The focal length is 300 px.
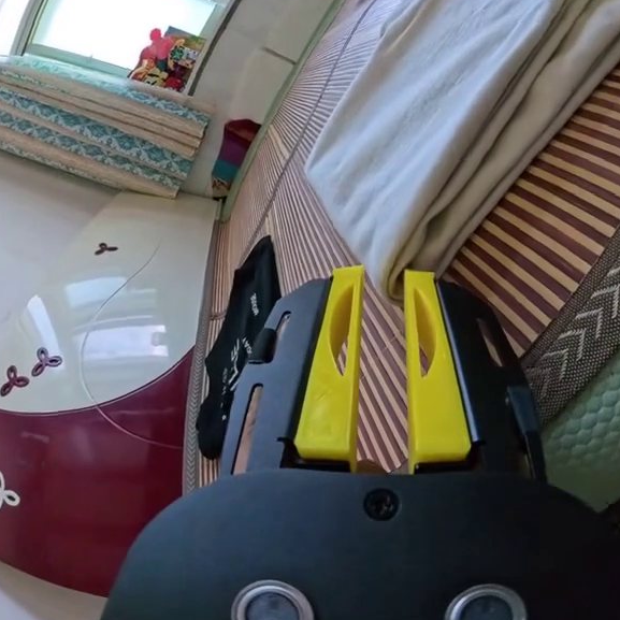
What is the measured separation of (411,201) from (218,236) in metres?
1.916

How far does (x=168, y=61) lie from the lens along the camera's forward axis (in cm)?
179.0

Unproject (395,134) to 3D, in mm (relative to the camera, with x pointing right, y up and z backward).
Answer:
(85, 184, -272)

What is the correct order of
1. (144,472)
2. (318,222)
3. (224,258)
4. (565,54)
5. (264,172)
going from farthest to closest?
(224,258)
(264,172)
(144,472)
(318,222)
(565,54)

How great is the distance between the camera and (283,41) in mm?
1678

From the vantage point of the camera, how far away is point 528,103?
15.1 centimetres

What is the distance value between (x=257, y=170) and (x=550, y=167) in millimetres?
1557

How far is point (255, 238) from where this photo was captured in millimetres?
1103

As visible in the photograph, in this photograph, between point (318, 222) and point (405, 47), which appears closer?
point (405, 47)

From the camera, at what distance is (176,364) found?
111.0 cm

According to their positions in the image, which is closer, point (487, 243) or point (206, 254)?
point (487, 243)

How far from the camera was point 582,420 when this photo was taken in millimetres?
135

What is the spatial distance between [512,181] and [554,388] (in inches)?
6.49

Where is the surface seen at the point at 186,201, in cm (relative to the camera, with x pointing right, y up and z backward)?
(-102.9, 83.3, -226.8)

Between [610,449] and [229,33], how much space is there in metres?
2.695

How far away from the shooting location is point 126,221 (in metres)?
1.787

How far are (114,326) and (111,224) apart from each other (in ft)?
3.137

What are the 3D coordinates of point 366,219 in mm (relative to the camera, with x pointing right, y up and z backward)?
(55, 90, -288)

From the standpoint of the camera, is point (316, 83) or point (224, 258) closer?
point (316, 83)

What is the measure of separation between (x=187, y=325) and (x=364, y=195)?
1.165 m

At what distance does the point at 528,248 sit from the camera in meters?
0.182

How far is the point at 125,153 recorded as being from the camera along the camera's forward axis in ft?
6.407

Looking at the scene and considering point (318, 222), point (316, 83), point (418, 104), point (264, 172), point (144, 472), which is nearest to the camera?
point (418, 104)
